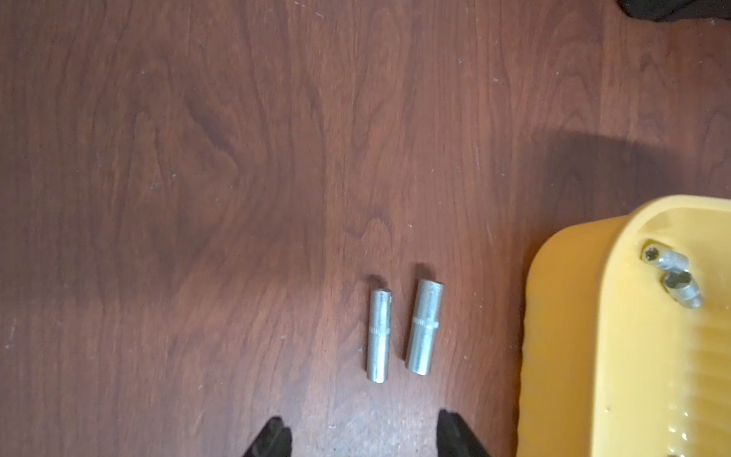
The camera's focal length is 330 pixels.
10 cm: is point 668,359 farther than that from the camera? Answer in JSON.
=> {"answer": true}
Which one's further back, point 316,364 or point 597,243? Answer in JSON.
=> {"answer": "point 316,364"}
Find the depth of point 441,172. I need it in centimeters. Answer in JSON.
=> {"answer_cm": 19.8}
